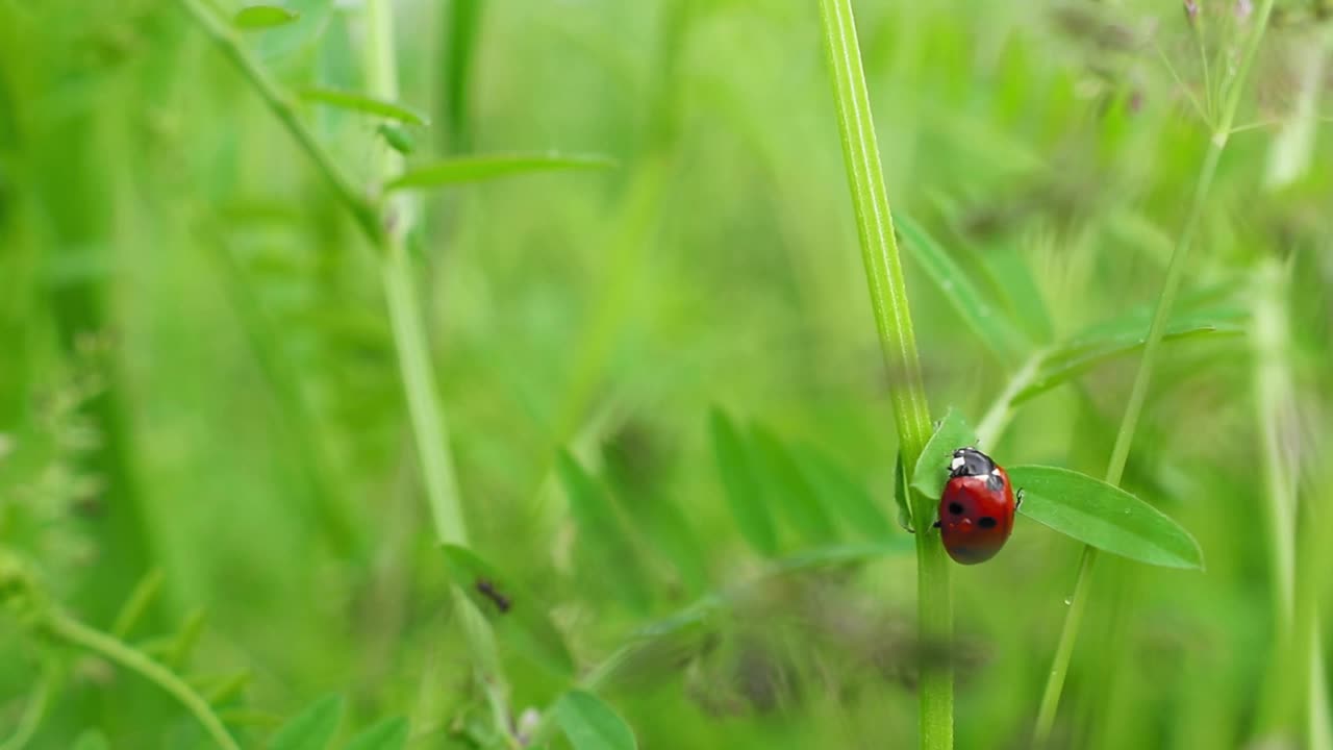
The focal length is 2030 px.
camera range to the out-of-focus leaf at (x=1123, y=346) (cm): 13.4
